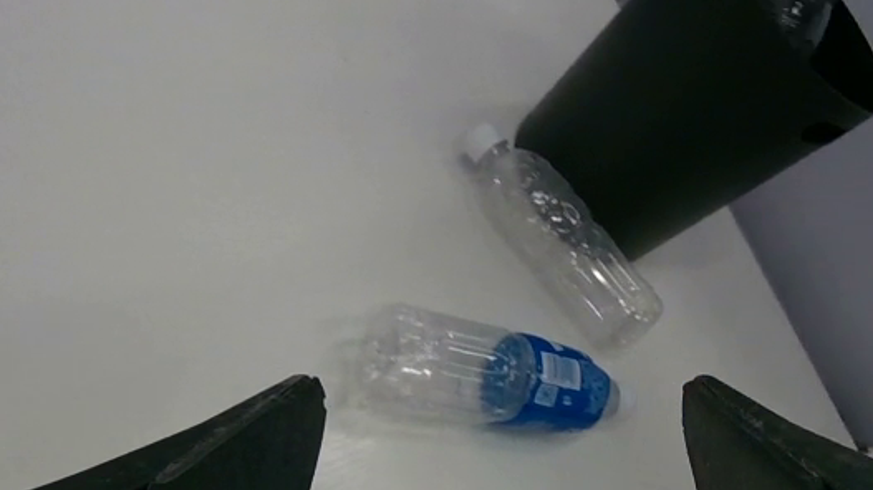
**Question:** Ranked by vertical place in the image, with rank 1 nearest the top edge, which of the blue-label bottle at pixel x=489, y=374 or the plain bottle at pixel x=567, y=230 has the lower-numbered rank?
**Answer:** the plain bottle

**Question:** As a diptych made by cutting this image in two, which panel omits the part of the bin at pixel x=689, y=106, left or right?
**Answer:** left

